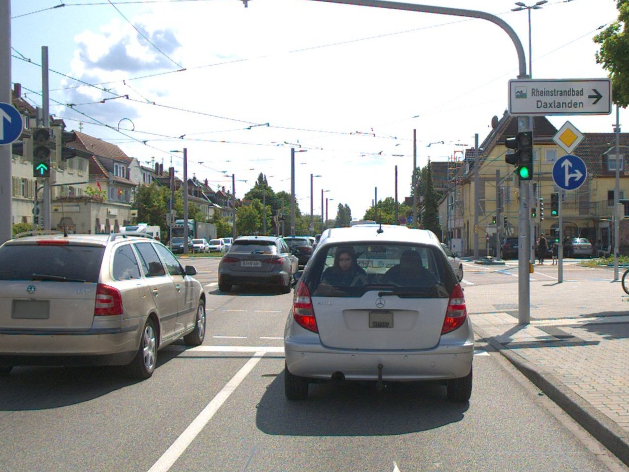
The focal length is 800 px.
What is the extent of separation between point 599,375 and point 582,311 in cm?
709

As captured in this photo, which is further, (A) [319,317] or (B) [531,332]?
(B) [531,332]

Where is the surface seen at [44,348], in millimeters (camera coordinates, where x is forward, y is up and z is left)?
(7141, -931, 2328)

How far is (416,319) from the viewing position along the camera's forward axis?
6789 mm

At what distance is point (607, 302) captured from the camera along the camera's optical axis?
16.5 meters

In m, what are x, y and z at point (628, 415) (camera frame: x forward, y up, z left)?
(6.24, -1.37, -2.51)

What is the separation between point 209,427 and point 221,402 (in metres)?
0.83

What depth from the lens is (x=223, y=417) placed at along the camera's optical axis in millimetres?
6737

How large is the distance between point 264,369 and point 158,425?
2.82 m

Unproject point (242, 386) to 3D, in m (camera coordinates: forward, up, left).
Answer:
(8.06, -1.43, 0.72)

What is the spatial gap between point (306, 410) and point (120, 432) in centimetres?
157

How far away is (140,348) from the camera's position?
27.1ft

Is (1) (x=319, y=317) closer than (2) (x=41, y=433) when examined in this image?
No

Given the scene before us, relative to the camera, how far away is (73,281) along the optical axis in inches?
287

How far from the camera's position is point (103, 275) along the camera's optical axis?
7578 millimetres

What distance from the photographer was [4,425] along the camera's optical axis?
6.61m

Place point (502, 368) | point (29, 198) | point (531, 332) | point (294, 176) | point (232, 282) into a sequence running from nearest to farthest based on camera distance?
1. point (502, 368)
2. point (531, 332)
3. point (232, 282)
4. point (294, 176)
5. point (29, 198)

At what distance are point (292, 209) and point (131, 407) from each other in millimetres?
62326

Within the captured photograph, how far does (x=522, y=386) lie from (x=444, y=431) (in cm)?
216

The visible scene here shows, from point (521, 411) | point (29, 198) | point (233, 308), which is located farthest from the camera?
point (29, 198)

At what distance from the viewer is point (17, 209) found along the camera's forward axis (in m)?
72.0

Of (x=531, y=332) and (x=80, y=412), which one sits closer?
(x=80, y=412)

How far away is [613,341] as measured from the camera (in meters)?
10.7
